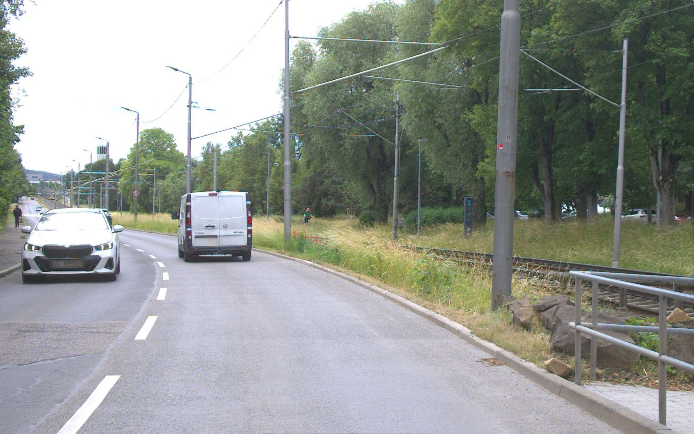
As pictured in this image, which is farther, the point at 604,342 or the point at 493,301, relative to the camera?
the point at 493,301

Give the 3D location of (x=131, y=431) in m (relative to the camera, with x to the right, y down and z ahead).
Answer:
(-1.44, 1.47, 8.39)

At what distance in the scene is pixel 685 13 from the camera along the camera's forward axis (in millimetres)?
46416

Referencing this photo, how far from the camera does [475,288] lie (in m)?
17.7

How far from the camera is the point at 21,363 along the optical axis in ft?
39.3

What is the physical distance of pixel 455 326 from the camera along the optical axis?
48.0 ft

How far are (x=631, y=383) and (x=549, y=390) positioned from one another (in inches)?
31.6

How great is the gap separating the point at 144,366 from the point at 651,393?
4626 mm

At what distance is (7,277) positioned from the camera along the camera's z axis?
26.2 metres

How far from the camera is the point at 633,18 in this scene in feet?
146

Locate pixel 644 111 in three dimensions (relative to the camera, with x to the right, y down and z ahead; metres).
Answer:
(11.29, -3.77, 46.68)

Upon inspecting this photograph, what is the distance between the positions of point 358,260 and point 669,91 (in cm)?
2231

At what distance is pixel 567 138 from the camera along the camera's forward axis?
60.6 meters

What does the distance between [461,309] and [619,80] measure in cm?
3257

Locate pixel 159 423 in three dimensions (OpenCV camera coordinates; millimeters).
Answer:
(-1290, 1460, 8639)

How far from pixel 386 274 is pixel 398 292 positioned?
171 inches

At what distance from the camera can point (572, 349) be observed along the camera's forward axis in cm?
1075

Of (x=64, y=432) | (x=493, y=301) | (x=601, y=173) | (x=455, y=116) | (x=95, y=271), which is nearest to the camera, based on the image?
(x=64, y=432)

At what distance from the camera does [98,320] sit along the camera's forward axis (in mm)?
16433

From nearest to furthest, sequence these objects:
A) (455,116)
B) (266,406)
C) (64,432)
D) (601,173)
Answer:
(64,432) → (266,406) → (601,173) → (455,116)

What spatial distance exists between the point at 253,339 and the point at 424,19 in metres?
63.9

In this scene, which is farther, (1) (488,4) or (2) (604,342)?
(1) (488,4)

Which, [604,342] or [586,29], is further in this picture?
[586,29]
